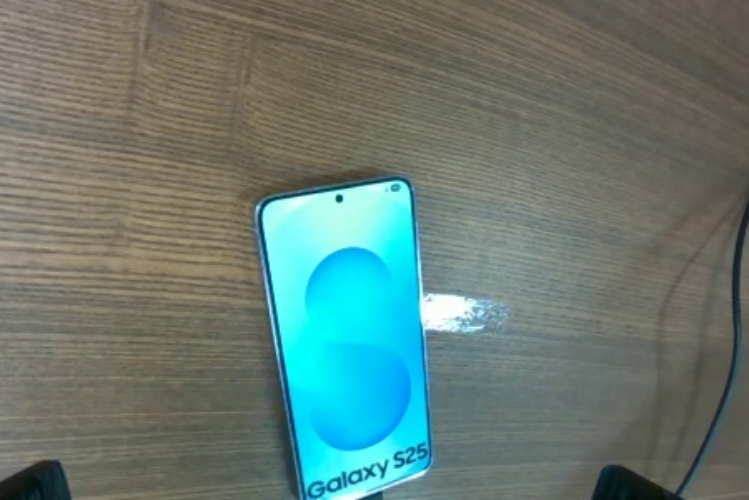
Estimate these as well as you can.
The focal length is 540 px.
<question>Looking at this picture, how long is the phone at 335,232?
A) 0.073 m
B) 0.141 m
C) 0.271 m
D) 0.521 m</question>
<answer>B)</answer>
